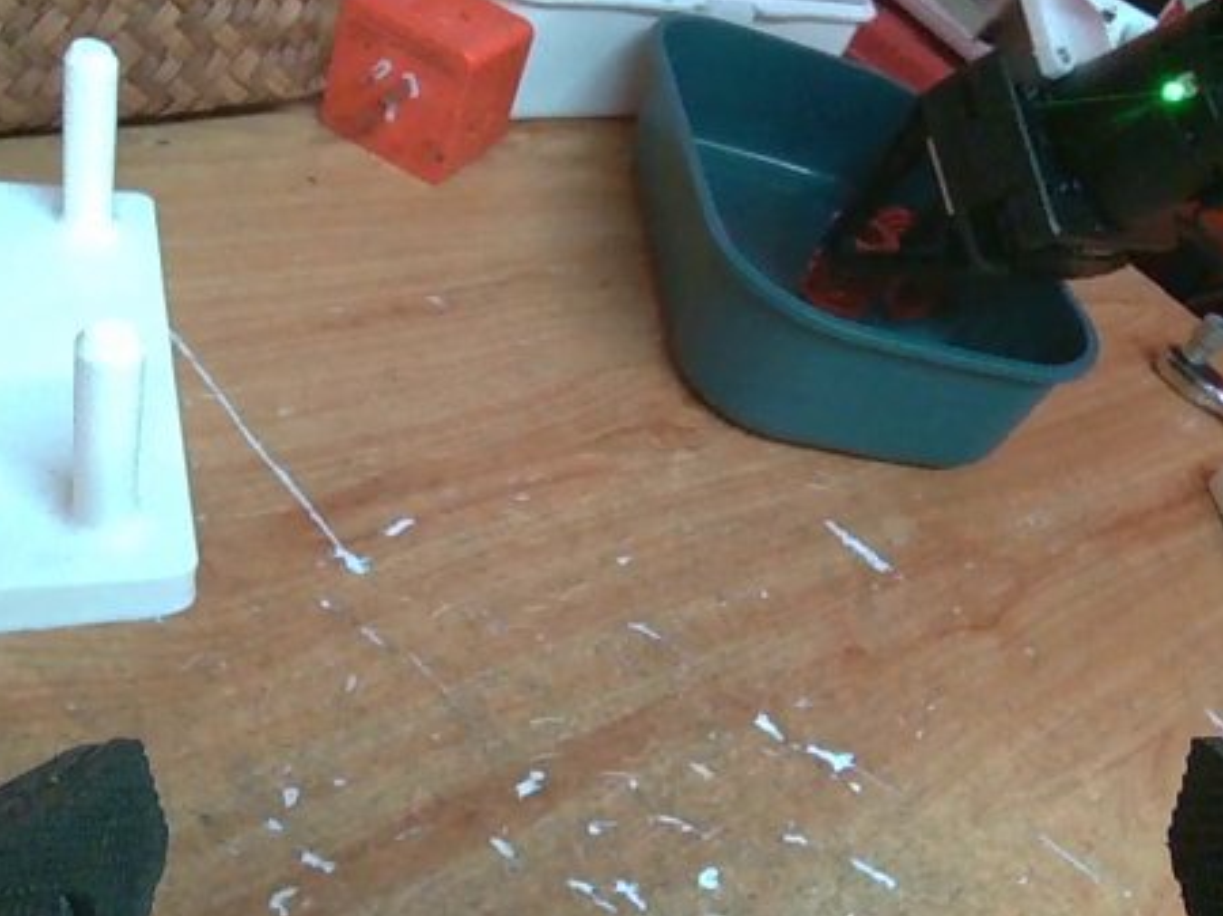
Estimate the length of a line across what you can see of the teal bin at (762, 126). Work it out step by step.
Real size ≈ 22.3 cm
Edge pixels: (650, 49), (975, 460)
Size in pixels = √((975 − 650)² + (460 − 49)²) = 524 px
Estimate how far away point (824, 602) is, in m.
0.34
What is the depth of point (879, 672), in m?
0.33
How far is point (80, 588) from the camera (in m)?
0.24
